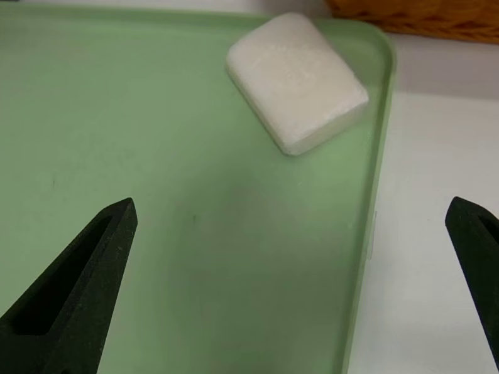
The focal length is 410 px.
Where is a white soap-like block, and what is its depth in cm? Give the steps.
Position in the image: (297, 82)
Opposite edges: (259, 27), (334, 135)
Size in pixels = sqrt((334 - 259)^2 + (135 - 27)^2) = 131 px
Real size: about 8.5 cm
Distance = focal length * real size / size in pixels = 410 * 8.5 / 131 = 26.6 cm
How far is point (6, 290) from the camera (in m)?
0.273
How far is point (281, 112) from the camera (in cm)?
24.5
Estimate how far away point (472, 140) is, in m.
0.252
